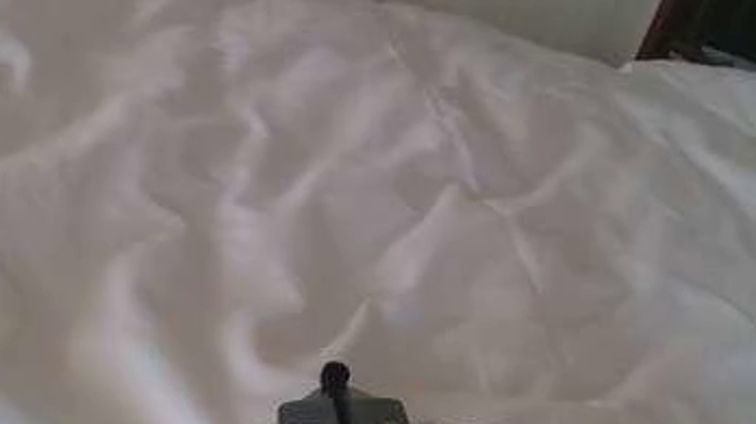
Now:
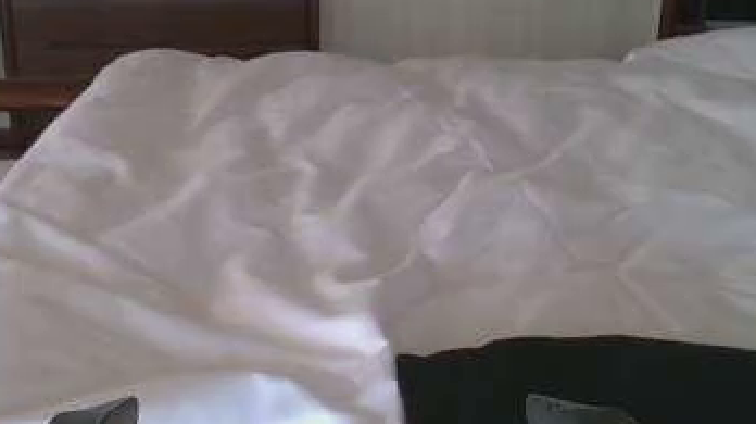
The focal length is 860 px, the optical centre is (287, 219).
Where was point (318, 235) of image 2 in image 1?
[247, 243]
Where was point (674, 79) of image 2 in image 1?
[678, 114]
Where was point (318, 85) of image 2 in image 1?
[295, 11]
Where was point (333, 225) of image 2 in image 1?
[270, 230]
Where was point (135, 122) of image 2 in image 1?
[64, 2]
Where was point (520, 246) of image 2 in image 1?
[499, 327]
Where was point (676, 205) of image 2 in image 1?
[685, 306]
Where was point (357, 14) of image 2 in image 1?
out of view
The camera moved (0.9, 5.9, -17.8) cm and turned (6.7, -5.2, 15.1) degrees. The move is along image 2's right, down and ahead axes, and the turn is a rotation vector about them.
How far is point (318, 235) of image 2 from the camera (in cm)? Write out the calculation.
In image 1: (247, 243)
Lens distortion: small
Without the rotation = (247, 243) rotated by (-6.7, 5.2, -15.1) degrees = (345, 343)
Disparity in y = 343 - 235 = 108 px
Pixels from centre = 343 - 219 = 124 px
Depth = (focal length * move down - pixels from centre * move ahead) / disparity = (860 * 5.9 - 124 * (-17.8)) / 108 = (5074 - (-2207.2)) / 108 = 7281.2 / 108 = 67.4 cm
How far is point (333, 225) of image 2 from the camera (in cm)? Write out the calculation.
In image 1: (270, 230)
Lens distortion: small
Without the rotation = (270, 230) rotated by (-6.7, 5.2, -15.1) degrees = (364, 324)
Disparity in y = 324 - 225 = 99 px
Pixels from centre = 324 - 219 = 105 px
Depth = (focal length * move down - pixels from centre * move ahead) / disparity = (860 * 5.9 - 105 * (-17.8)) / 99 = (5074 - (-1869)) / 99 = 6943 / 99 = 70.1 cm
